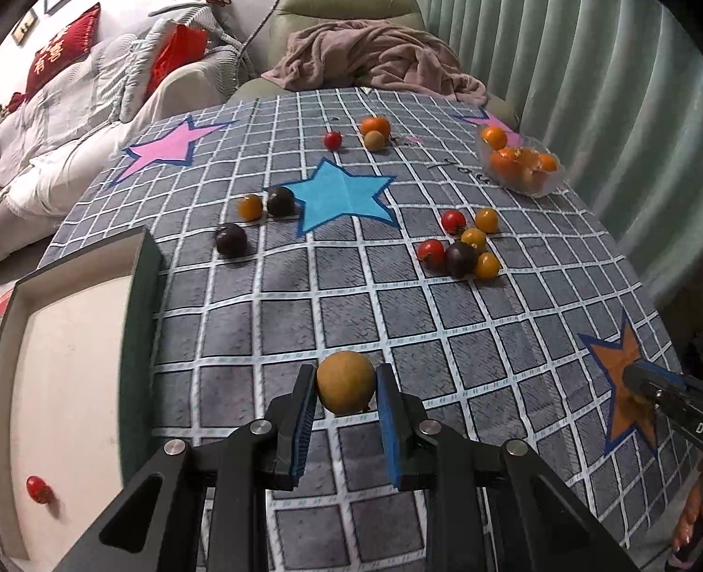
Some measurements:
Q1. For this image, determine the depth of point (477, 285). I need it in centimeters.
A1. Point (477, 285) sits about 20.8 cm away.

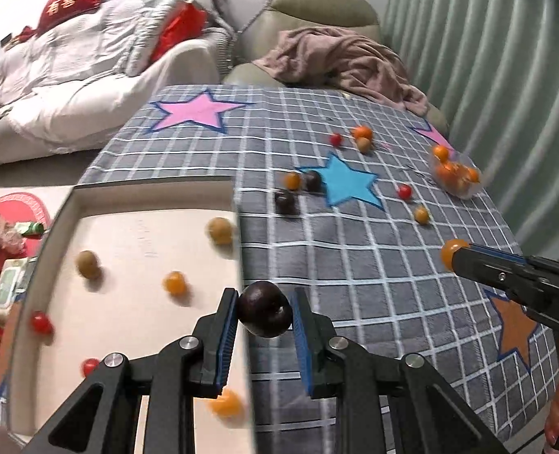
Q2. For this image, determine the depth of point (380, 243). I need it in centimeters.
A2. Point (380, 243) sits about 27.8 cm away.

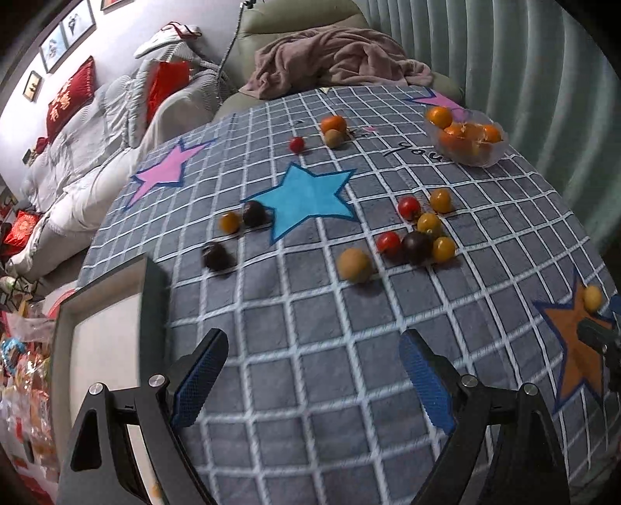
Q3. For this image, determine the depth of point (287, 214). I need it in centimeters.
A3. Point (287, 214) sits about 23.9 cm away.

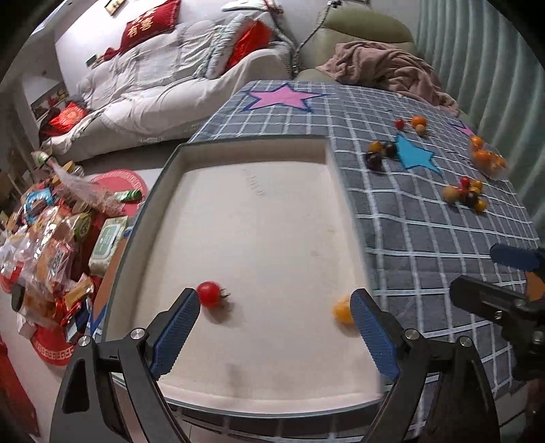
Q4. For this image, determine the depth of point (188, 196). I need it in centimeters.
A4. Point (188, 196) sits about 24.2 cm away.

